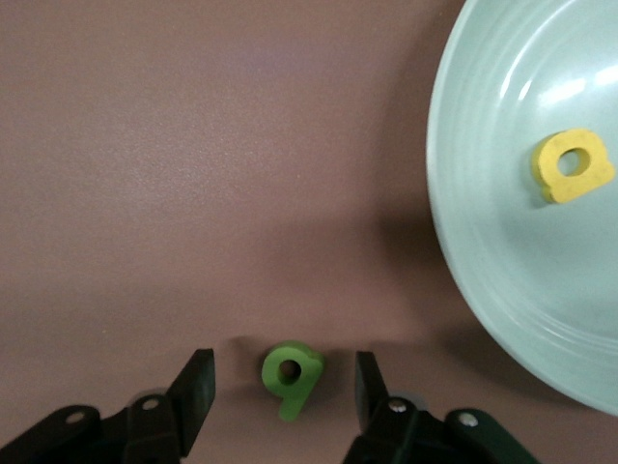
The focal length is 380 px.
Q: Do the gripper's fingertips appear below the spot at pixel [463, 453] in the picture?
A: No.
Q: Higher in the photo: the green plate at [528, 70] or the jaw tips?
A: The green plate at [528, 70] is higher in the photo.
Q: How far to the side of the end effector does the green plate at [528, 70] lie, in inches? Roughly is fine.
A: Close to 4in to the right.
